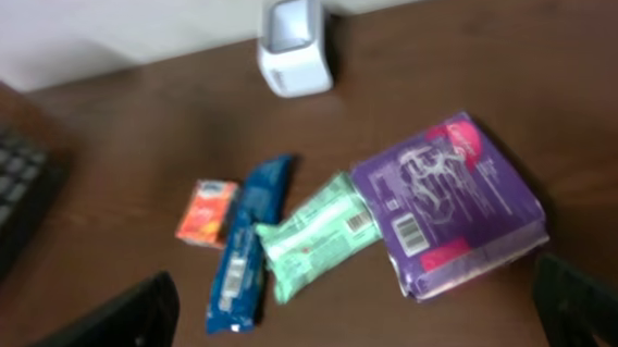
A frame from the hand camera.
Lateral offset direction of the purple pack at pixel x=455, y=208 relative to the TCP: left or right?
Right.
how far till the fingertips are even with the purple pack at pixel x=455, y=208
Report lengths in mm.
Roughly 163 mm.
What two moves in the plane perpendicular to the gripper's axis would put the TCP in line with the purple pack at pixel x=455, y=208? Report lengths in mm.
Right: 84 mm, down: 75 mm.
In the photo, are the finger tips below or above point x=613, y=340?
Above.
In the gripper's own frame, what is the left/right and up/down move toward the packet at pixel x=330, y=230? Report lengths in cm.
Left: 1.5 cm, down: 12.3 cm.
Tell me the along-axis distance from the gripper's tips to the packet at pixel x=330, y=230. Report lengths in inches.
Roughly 8.0 in.
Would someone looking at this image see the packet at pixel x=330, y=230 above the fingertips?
Yes.
